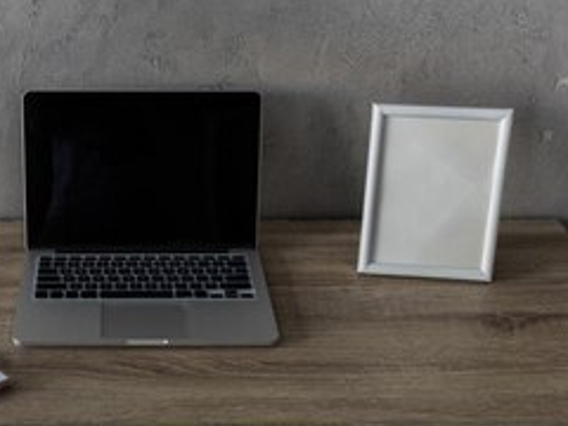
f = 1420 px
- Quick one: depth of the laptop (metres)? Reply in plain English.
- 1.86 m from the camera.
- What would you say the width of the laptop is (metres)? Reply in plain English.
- roughly 0.30 m
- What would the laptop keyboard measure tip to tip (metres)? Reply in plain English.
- Around 0.27 m long.
